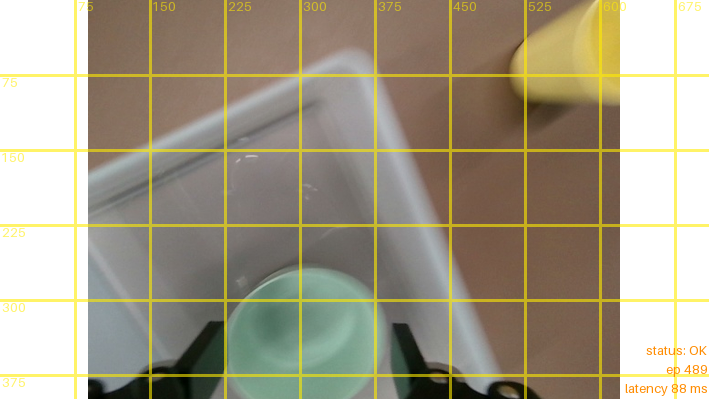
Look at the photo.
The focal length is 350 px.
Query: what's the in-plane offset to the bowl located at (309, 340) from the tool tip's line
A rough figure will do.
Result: Jog 1 cm to the left and 8 cm down.
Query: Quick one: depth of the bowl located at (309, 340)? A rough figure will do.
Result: Roughly 32 cm from the viewpoint.
